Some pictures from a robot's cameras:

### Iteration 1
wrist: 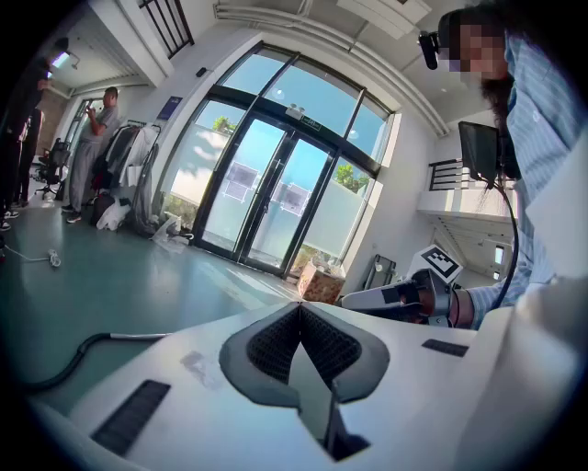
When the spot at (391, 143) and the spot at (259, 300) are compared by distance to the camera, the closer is the spot at (259, 300).

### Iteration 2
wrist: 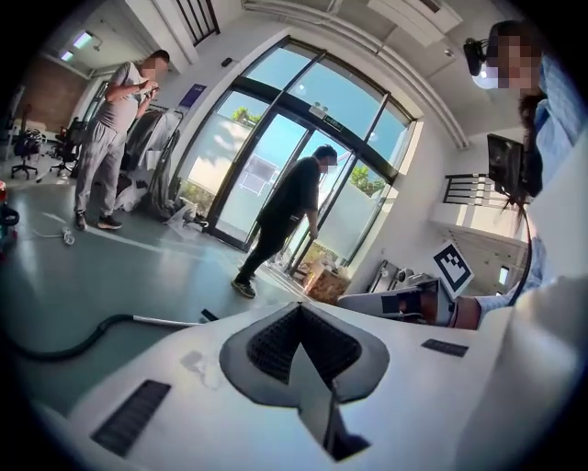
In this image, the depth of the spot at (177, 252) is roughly 4.0 feet.
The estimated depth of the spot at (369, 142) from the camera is 6.9 feet.
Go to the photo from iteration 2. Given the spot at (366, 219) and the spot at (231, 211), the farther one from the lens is the spot at (366, 219).
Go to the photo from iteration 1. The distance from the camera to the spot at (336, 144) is 6.8 feet.
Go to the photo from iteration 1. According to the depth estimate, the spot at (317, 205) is 7.2 feet from the camera.
